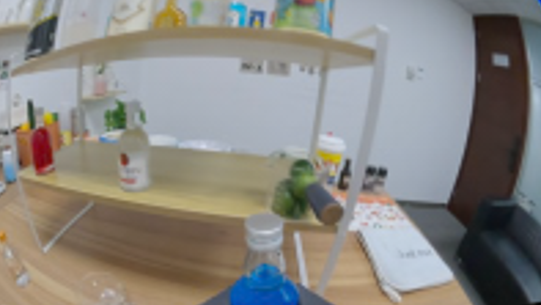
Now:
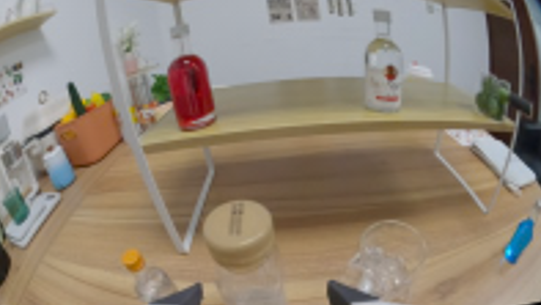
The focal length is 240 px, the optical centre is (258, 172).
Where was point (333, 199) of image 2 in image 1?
[148, 252]
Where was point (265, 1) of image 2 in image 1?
hidden
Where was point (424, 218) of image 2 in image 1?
[213, 295]
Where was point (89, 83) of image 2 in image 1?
[59, 95]
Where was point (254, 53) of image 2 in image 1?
[218, 99]
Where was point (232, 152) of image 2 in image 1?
[116, 192]
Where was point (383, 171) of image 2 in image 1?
[214, 241]
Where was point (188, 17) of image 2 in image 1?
hidden
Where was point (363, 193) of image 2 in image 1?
[176, 255]
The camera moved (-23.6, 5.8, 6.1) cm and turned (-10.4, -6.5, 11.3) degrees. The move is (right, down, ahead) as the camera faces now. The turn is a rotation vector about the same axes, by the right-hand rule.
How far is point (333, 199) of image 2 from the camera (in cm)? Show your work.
Same point in image 1: (148, 252)
Lens distortion: too large to triangulate
Depth by eye ≈ 35.0 cm
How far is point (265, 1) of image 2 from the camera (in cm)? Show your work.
Same point in image 1: hidden, so can't triangulate
Depth by eye ≈ 155.0 cm
